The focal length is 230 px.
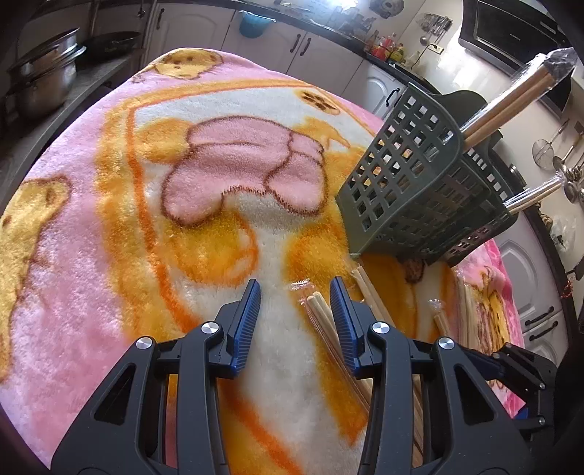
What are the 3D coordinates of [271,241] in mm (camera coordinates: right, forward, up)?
(-13, 146, -6)

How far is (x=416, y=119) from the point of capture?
0.116 meters

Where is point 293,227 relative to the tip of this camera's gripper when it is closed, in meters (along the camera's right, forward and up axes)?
(0.001, 0.028, 0.039)

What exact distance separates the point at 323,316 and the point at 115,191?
15.7 cm

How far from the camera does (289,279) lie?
0.443ft

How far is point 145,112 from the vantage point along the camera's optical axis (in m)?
0.169

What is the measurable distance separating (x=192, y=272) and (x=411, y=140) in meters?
0.154

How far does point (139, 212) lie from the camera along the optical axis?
117 millimetres

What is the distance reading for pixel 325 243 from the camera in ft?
0.541

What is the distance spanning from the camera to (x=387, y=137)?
145 millimetres

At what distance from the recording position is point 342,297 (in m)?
0.101

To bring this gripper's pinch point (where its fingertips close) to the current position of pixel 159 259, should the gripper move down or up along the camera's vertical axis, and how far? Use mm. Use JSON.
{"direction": "up", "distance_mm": 20}

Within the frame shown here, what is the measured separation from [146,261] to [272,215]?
0.089m

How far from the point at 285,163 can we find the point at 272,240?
8.7 centimetres

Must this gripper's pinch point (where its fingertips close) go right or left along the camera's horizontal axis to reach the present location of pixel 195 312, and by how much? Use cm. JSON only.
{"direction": "left", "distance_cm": 4.8}

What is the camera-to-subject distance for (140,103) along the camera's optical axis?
175mm

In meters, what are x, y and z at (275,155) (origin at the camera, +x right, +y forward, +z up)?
(-0.015, 0.202, 0.073)

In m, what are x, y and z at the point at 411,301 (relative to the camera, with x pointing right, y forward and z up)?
(0.102, 0.167, -0.058)

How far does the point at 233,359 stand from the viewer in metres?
0.067

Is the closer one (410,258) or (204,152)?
(204,152)

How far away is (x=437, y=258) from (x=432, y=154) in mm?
137

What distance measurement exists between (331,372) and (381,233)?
10.1 cm

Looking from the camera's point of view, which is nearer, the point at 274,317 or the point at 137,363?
the point at 137,363

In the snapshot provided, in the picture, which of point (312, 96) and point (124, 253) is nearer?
point (124, 253)

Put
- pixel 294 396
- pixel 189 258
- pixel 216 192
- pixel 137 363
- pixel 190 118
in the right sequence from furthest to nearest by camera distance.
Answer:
pixel 190 118, pixel 216 192, pixel 189 258, pixel 294 396, pixel 137 363

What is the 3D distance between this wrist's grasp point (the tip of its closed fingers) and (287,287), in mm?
4

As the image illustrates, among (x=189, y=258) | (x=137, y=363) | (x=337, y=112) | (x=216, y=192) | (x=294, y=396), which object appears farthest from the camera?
(x=337, y=112)
